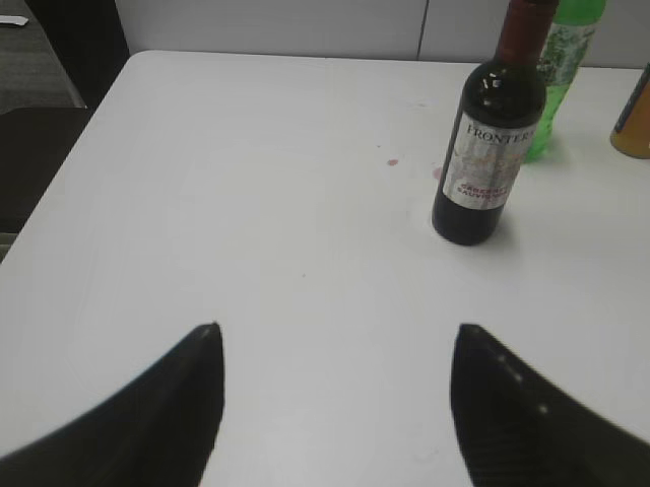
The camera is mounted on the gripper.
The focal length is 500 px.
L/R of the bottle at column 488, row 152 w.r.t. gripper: right
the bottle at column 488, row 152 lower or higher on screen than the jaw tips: higher
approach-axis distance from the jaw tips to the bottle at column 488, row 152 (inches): 10.6
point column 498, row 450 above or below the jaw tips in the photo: below
